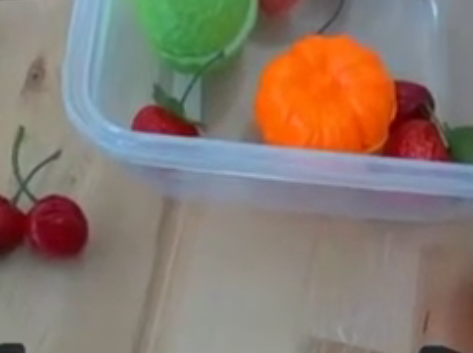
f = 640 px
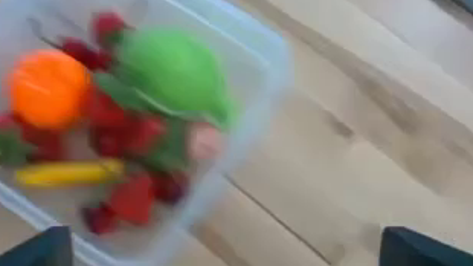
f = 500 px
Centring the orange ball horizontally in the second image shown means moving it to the right.
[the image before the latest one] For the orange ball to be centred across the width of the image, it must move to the left.
